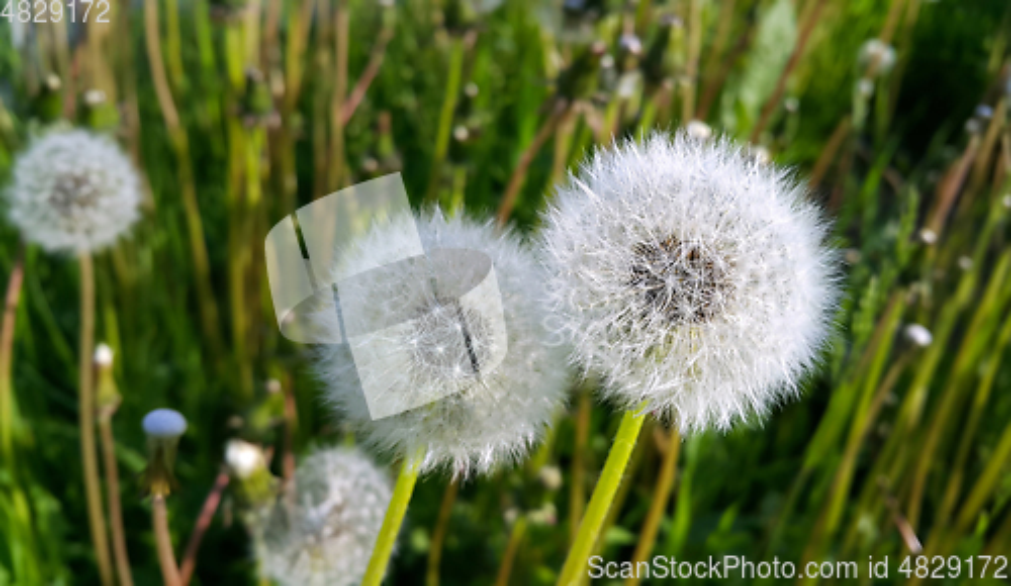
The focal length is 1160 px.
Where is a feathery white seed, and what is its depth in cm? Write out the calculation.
Position in the image: (690, 277)
Opposite edges: (583, 166), (797, 393)
Apparent size = sqrt((797 - 583)^2 + (393 - 166)^2) = 312 px
Actual size ≈ 5.3 cm
Depth = focal length * actual size / apparent size = 1160 * 5.3 / 312 = 19.7 cm
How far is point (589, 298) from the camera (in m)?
0.196
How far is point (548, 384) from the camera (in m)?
0.205
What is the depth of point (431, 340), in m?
0.200
